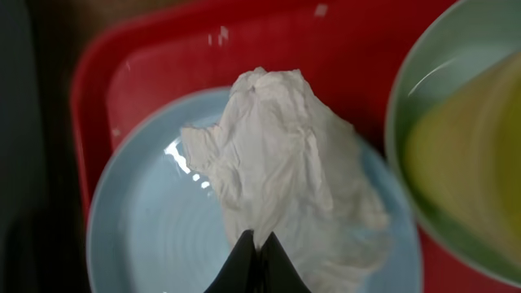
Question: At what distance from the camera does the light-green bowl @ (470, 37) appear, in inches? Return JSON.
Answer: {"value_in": 4.9}

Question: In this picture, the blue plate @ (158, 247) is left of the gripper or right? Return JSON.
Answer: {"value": "left"}

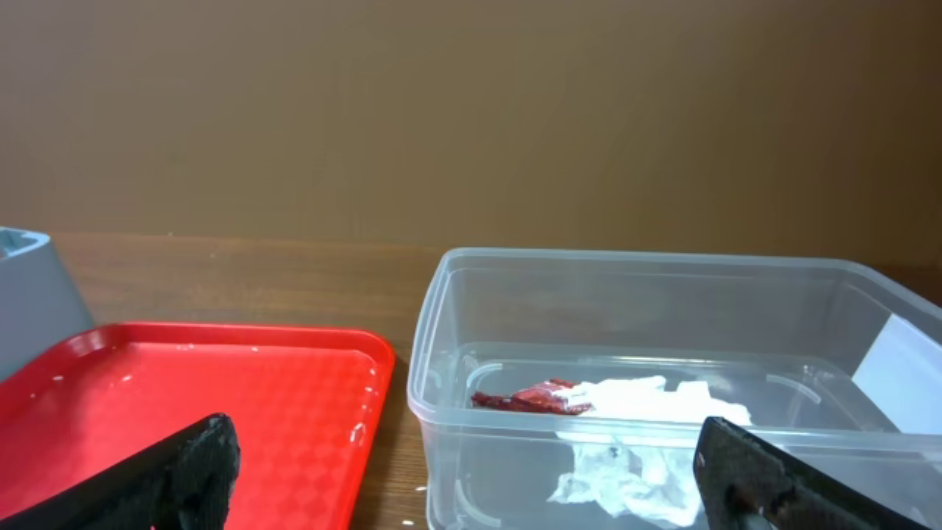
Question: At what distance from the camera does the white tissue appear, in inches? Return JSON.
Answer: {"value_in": 10.9}

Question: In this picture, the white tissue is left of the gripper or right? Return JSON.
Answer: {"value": "right"}

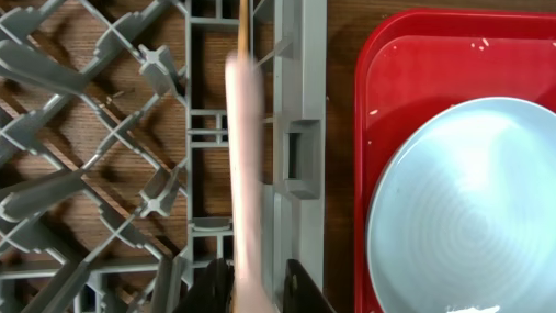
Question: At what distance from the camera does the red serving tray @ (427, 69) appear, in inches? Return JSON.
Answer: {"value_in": 9.6}

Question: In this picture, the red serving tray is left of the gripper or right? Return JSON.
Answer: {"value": "right"}

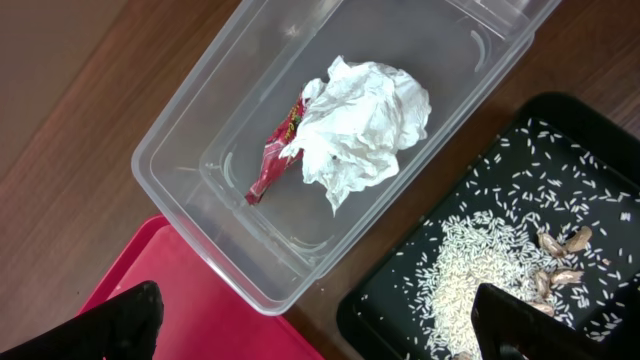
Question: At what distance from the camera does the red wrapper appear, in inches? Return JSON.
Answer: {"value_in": 12.9}

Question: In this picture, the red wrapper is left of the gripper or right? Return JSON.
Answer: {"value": "left"}

